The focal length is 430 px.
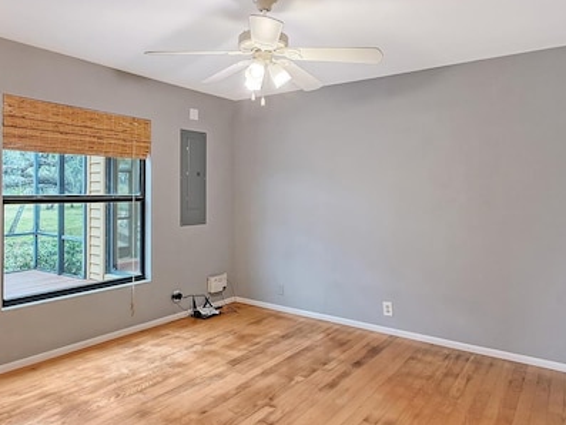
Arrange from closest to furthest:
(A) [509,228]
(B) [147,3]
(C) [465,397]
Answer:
1. (B) [147,3]
2. (C) [465,397]
3. (A) [509,228]

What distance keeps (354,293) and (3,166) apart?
336 centimetres

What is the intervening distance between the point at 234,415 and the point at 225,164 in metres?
3.14

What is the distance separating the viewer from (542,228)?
3.58m

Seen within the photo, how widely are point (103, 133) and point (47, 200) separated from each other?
2.51ft

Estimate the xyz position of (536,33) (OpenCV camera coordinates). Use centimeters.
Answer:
(179, -128, 317)

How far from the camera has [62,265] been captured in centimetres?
379

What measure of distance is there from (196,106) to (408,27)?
2.54 m

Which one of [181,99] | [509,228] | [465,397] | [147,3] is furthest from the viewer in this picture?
[181,99]

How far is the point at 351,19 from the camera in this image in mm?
2833

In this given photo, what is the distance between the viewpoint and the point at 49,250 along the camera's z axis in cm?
368

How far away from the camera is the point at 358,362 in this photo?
3595mm

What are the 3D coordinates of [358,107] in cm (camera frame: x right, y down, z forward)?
(75, -106, 440)

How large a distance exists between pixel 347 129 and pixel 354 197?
27.8 inches

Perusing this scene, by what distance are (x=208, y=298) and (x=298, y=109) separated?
2.38m

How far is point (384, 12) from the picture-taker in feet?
8.98

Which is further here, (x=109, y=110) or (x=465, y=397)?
(x=109, y=110)

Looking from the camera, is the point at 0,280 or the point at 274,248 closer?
the point at 0,280

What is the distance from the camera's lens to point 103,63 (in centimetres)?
371

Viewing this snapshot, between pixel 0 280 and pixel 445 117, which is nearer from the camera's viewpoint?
pixel 0 280

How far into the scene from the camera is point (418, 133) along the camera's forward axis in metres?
4.10

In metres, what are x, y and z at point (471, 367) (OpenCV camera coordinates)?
(1.46, 1.20, 3.58)

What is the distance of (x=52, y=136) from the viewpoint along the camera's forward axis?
341 cm
